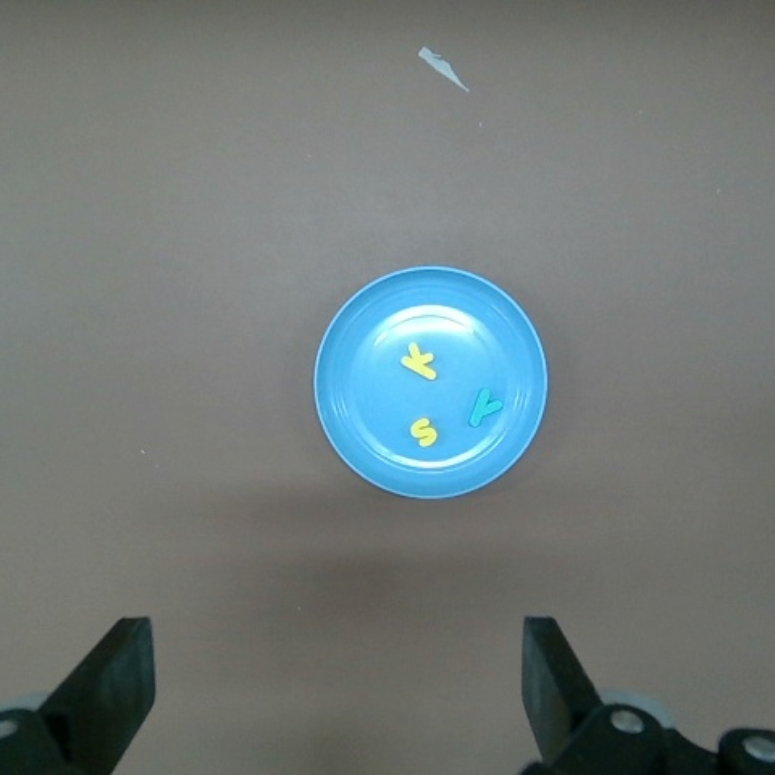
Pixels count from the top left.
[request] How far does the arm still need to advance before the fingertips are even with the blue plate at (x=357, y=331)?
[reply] About 15.3 in.
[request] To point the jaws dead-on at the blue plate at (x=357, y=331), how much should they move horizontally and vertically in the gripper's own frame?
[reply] Left 0.4 in and up 3.3 in.
